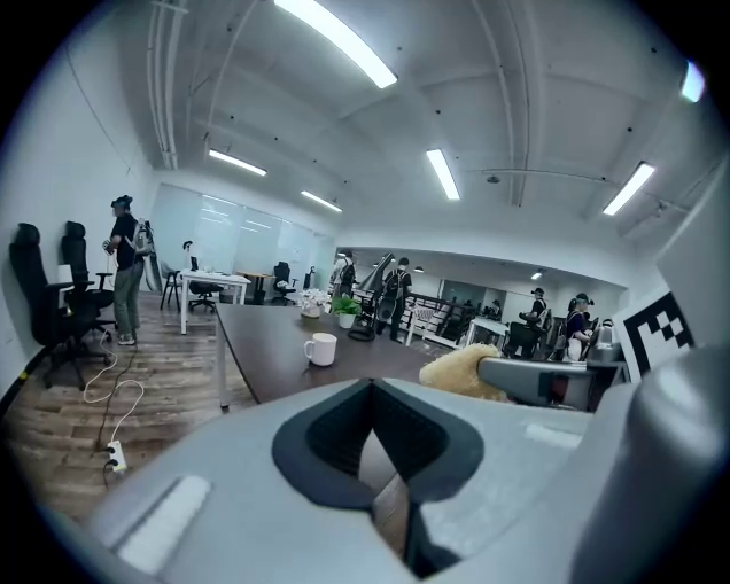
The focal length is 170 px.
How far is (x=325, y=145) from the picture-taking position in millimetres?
2911

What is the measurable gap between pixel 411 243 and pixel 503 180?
7.930 ft

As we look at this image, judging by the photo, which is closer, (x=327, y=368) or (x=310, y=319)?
(x=327, y=368)

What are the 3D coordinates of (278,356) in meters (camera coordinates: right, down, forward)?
(-0.297, 0.220, 0.540)

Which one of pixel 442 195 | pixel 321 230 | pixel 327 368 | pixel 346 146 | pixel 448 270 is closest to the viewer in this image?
pixel 327 368

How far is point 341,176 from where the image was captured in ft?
13.06

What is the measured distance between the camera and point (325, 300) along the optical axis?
1183 millimetres

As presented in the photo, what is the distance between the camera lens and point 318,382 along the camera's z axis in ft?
1.49

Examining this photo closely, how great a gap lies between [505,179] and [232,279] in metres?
4.83

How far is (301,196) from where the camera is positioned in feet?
15.13

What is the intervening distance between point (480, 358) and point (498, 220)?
403.6 cm

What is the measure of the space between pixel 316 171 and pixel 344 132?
5.600ft

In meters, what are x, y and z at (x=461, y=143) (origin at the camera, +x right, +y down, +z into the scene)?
(1.562, -2.420, 2.086)

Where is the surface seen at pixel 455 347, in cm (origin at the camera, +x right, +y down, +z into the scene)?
(194.6, 119.4, 340.1)

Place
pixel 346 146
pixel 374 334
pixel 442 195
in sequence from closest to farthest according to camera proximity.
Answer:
pixel 374 334
pixel 346 146
pixel 442 195

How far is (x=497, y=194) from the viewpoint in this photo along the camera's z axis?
2.86 metres

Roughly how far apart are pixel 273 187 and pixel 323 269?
9.387ft

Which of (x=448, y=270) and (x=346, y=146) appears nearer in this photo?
(x=346, y=146)

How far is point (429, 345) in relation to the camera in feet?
11.30

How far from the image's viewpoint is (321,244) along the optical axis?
5529 mm

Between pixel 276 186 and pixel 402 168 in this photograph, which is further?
pixel 276 186

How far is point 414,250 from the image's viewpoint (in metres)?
4.10

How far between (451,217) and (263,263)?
4.83m
